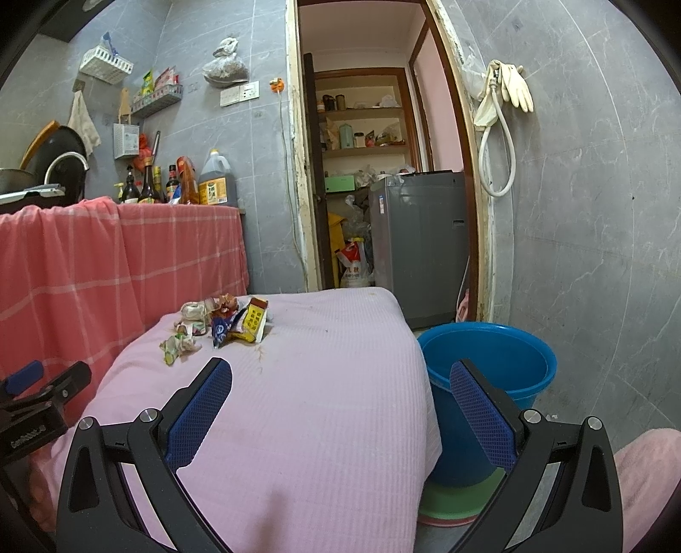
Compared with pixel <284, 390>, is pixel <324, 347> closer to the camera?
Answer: no
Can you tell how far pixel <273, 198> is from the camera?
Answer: The depth is 90.5 centimeters.
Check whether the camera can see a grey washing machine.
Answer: yes
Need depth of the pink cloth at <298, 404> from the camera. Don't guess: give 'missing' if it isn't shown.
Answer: It's about 20.8 centimeters away.
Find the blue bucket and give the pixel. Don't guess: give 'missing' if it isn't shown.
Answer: <498, 357>
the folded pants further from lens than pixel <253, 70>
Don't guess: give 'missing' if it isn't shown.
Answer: missing
